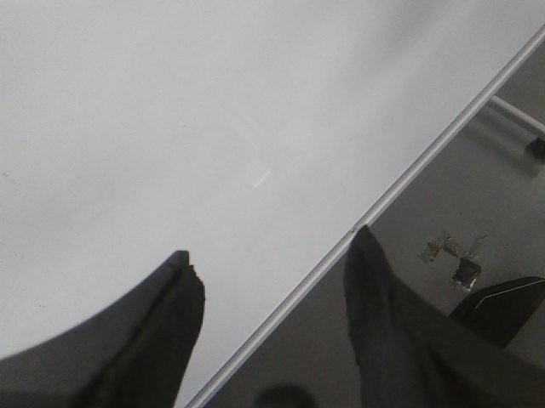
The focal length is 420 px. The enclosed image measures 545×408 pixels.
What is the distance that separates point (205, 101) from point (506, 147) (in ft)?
3.596

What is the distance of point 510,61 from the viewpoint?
1.559 feet

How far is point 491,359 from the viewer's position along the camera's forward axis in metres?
0.070

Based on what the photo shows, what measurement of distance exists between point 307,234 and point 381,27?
0.653 ft

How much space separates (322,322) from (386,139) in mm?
757

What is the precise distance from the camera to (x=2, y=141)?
0.254 m

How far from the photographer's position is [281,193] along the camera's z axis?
373 mm

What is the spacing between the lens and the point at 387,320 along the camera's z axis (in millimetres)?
91

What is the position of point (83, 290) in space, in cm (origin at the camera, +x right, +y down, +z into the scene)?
(-14.0, 7.8, 31.0)

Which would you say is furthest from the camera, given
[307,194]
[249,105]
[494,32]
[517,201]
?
[517,201]

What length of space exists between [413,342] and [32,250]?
27.8cm

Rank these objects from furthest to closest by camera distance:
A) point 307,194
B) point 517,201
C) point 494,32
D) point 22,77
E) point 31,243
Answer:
point 517,201
point 494,32
point 307,194
point 31,243
point 22,77

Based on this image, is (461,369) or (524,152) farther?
(524,152)

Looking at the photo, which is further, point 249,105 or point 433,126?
point 433,126

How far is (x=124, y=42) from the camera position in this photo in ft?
0.883

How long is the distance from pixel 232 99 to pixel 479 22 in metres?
0.282

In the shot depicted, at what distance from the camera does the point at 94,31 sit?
25.9 centimetres

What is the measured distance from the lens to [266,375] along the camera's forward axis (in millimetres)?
1038

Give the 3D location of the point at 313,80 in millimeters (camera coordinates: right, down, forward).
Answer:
(34, -88, 351)

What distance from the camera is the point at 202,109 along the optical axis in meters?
0.311

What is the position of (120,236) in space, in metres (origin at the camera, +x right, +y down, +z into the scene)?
(-0.113, 0.038, 0.312)

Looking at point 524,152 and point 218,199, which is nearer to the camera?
point 218,199

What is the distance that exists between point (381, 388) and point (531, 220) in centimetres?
117.1
